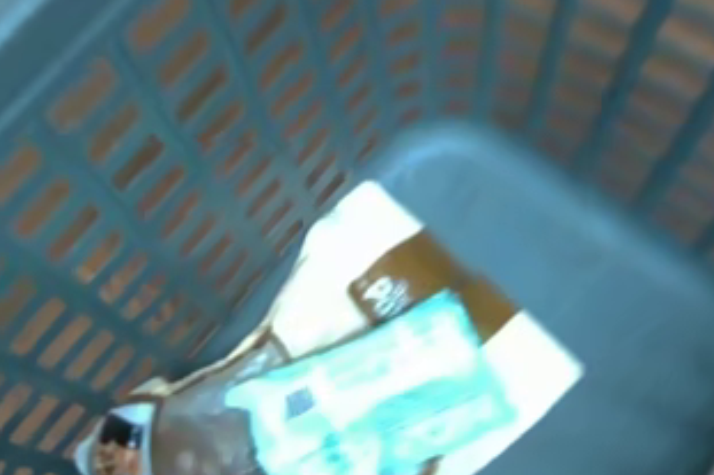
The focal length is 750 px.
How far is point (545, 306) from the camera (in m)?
0.400
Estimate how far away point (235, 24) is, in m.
0.279
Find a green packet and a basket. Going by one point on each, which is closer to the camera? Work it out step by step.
Green packet: pixel (389, 400), depth ~ 35.4 cm
Basket: pixel (657, 56), depth ~ 29.9 cm
Comparison: 29.9 < 35.4
Closer: basket
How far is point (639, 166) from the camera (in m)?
0.357
